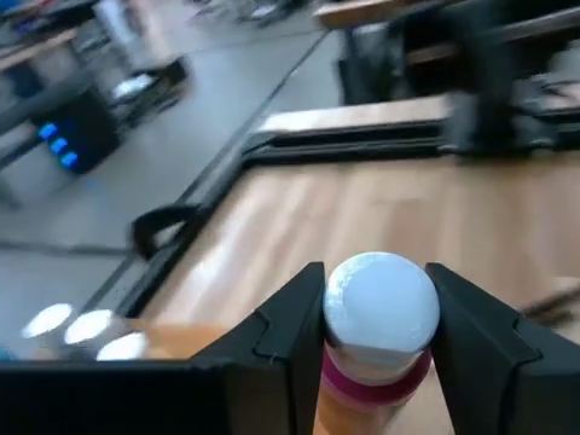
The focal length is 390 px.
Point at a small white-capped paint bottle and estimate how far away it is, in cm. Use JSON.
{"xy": [382, 308], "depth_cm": 8.7}
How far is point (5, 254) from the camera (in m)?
2.291
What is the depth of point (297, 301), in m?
0.081
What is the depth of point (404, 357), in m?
0.083
